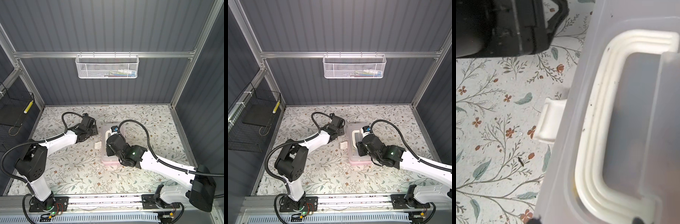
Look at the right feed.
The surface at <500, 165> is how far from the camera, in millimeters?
323 mm

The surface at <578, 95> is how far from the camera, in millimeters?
177 mm

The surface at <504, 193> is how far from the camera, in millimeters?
309 mm

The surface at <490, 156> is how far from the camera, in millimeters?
332 mm

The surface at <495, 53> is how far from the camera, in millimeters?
191 mm

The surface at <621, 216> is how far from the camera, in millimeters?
145 mm

